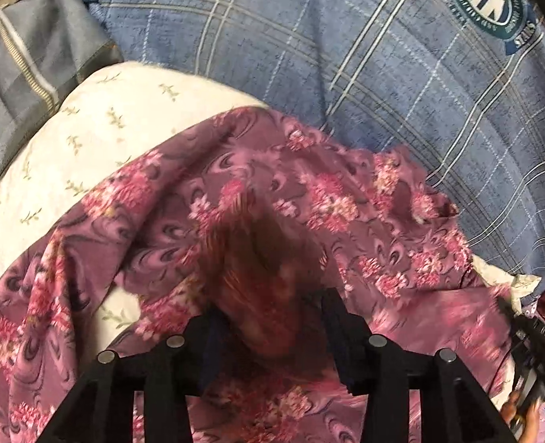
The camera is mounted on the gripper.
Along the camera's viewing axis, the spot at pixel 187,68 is 9.0in out.
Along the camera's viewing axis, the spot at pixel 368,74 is 7.9in out.
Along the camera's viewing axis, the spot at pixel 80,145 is 5.8in out.
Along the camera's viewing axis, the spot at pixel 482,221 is 10.7in out.
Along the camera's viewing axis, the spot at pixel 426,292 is 7.1in out.
